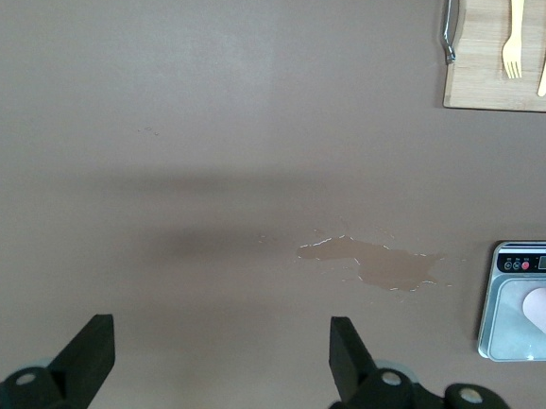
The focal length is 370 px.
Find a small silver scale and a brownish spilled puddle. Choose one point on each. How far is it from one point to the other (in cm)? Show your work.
Small silver scale: at (513, 323), depth: about 57.4 cm
Brownish spilled puddle: at (385, 267), depth: about 57.2 cm
Difference in the image plane: about 22.2 cm
Depth difference = 57.4 - 57.2 = 0.2 cm
Straight-line distance = sqrt(difference in the image plane^2 + depth difference^2) = sqrt(22.2^2 + 0.2^2) = 22.2 cm
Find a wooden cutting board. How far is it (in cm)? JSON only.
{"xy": [477, 83], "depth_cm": 51.7}
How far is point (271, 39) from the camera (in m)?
0.487
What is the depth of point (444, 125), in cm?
53.2
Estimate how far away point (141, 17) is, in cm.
46.8
